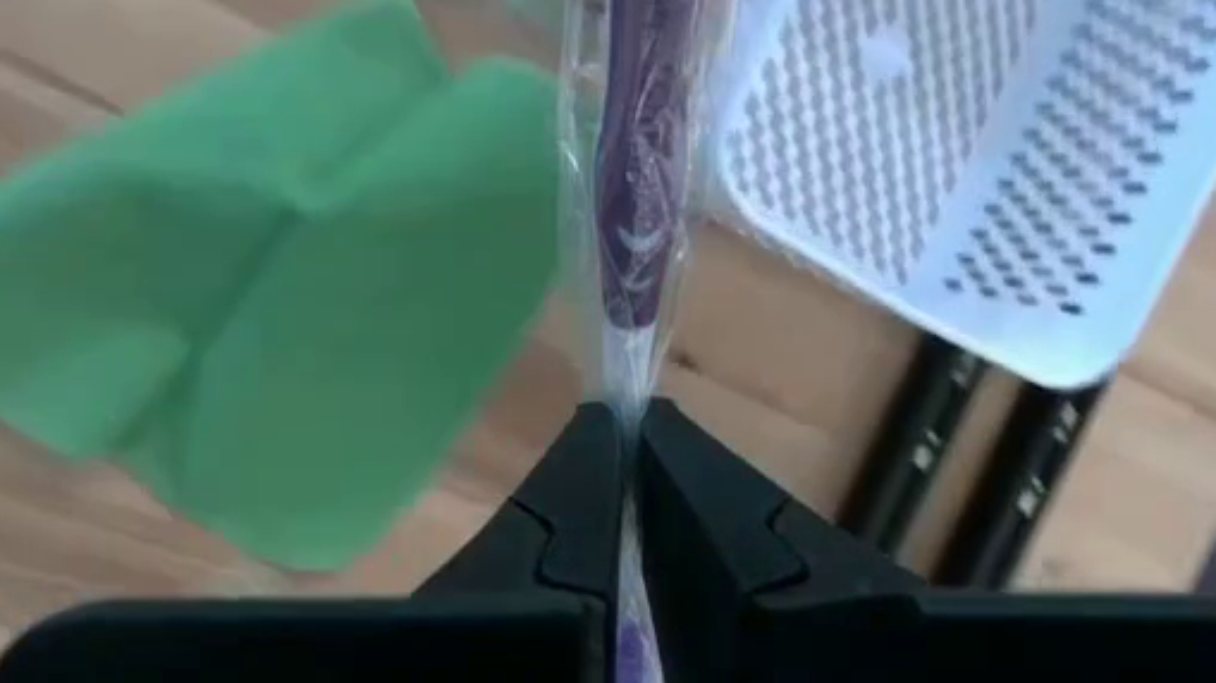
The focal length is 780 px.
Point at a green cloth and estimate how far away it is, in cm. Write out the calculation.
Location: (228, 299)
Edges: (117, 459), (351, 5)
Size in the image = √((351 − 117)² + (459 − 5)²) = 511 px
True size ≈ 16.3 cm
Distance = focal length × true size / size in the image = 780 × 16.3 / 511 = 24.9 cm
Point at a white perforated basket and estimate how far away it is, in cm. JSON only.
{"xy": [1009, 46], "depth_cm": 28.3}
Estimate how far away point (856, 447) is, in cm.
30.4
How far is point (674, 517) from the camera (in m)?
0.076
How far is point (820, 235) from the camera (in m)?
0.284
